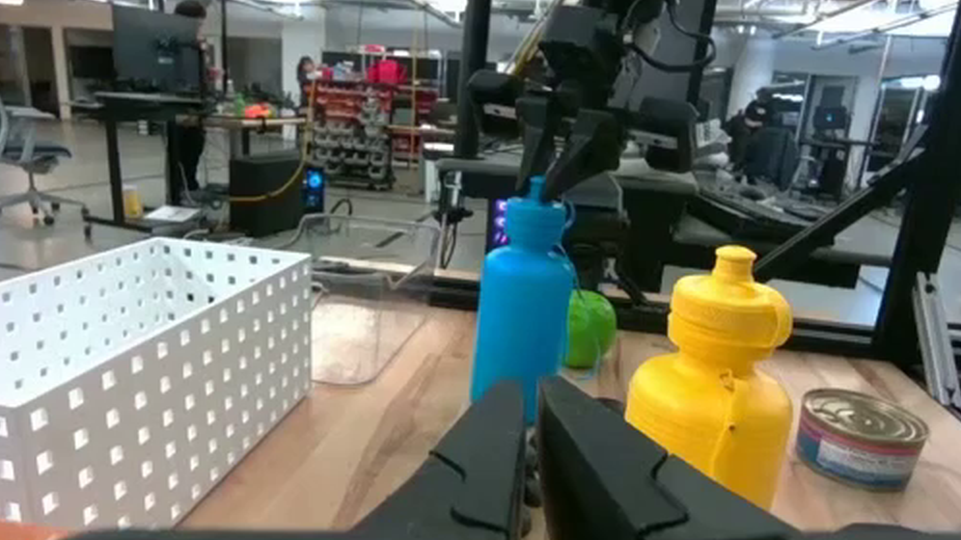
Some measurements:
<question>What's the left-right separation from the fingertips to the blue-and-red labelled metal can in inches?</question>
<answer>right: 10.5 inches</answer>
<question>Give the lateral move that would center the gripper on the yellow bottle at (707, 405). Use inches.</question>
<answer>right: 3.4 inches</answer>
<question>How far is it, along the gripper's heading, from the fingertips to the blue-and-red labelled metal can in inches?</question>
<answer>approx. 11.3 inches</answer>
